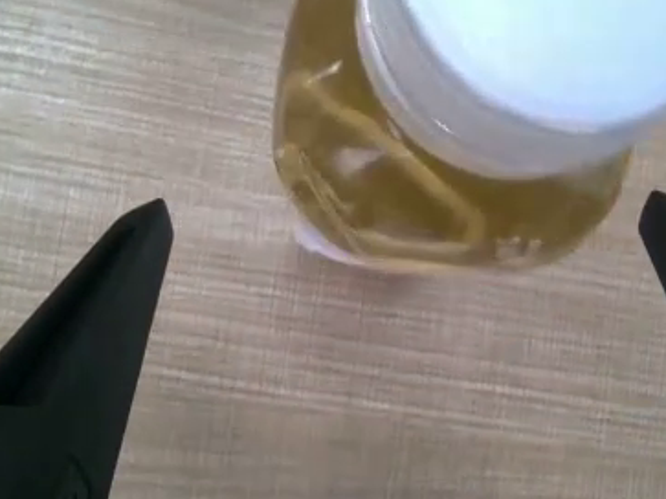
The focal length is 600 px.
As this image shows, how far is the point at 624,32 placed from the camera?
54 millimetres

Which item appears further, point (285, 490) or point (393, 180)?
point (285, 490)

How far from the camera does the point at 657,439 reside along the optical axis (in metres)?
0.24

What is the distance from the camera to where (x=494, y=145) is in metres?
0.07

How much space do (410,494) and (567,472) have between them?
0.06 metres

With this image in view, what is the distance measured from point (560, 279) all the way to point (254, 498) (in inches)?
5.79

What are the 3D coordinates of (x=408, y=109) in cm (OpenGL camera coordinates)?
(0.9, 1.6, -6.9)

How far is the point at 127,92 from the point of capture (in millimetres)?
237

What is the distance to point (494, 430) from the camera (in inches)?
9.26

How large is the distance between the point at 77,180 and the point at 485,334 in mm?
169

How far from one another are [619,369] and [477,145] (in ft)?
0.68

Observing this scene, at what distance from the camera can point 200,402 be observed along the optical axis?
230 millimetres

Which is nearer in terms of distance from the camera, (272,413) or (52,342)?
(52,342)

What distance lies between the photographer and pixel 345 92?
0.09 meters

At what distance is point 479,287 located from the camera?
238 millimetres

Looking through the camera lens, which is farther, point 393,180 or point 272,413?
point 272,413

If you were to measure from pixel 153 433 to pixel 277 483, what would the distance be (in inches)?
1.99

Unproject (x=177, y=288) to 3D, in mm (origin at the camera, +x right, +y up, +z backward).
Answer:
(-59, -15, -232)

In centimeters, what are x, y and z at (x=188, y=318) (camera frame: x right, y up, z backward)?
(-5.5, -2.6, -23.1)

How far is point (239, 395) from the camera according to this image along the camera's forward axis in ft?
0.76
